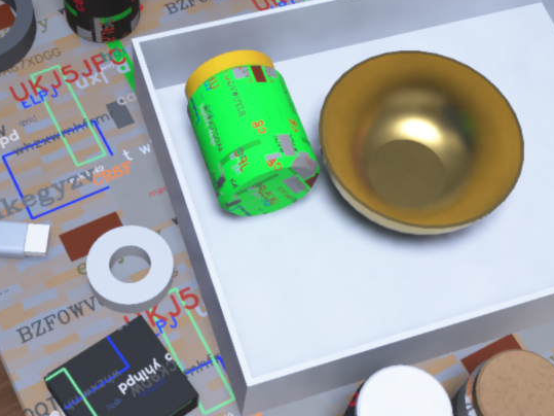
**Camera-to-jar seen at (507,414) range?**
662 millimetres

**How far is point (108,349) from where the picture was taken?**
734 millimetres

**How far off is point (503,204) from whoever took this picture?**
850 millimetres

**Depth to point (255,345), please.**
772 millimetres

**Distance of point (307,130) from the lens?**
867 millimetres

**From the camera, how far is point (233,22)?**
825 millimetres

